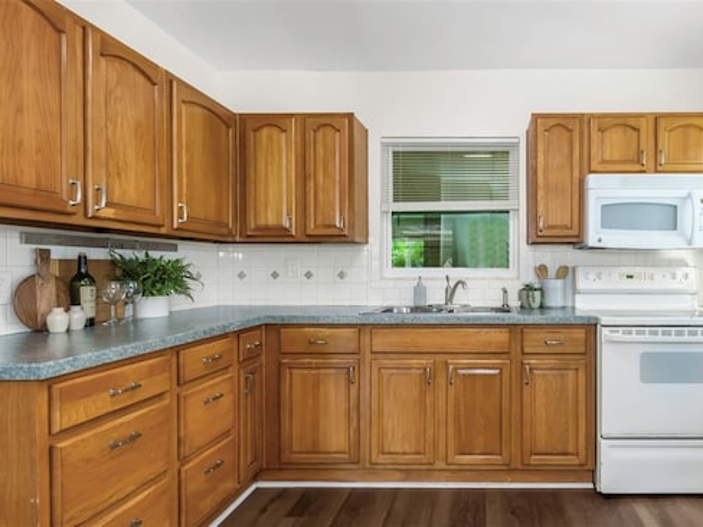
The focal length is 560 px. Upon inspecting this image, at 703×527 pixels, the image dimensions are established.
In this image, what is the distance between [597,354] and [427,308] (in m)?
1.02

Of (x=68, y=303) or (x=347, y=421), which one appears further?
(x=347, y=421)

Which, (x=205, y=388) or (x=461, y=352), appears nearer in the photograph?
(x=205, y=388)

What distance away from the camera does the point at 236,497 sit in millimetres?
2792

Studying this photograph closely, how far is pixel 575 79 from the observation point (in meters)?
3.59

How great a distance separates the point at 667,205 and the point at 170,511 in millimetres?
2977

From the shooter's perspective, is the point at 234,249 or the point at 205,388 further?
the point at 234,249

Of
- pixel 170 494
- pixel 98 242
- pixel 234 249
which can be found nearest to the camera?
pixel 170 494

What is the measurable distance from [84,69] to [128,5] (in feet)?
3.29

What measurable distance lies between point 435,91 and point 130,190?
217cm

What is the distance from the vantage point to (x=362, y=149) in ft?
11.6

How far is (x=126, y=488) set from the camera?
185 centimetres

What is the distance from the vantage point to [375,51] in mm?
3332

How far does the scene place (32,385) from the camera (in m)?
1.48

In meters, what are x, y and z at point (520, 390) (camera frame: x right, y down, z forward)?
(0.90, 0.67, 2.93)

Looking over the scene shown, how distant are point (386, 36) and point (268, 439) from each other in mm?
2318

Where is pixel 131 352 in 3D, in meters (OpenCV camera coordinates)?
(-0.73, 0.29, 1.87)

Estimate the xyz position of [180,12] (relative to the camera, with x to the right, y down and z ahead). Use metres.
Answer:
(-0.88, -1.29, 2.88)

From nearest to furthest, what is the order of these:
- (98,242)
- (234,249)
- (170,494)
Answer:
(170,494) < (98,242) < (234,249)

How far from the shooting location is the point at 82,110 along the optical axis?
6.57 ft

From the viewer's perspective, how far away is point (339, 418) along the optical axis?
9.83 feet

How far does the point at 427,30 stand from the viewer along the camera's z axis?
9.94ft

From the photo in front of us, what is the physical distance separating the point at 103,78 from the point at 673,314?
2.98m
